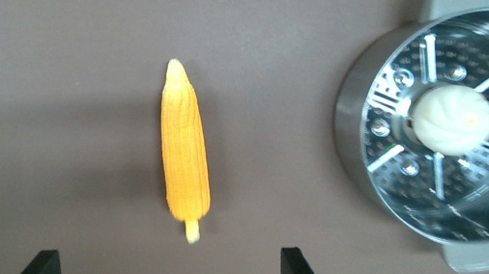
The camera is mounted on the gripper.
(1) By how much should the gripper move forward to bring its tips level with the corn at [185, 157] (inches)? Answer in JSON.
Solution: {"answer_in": 9.5}
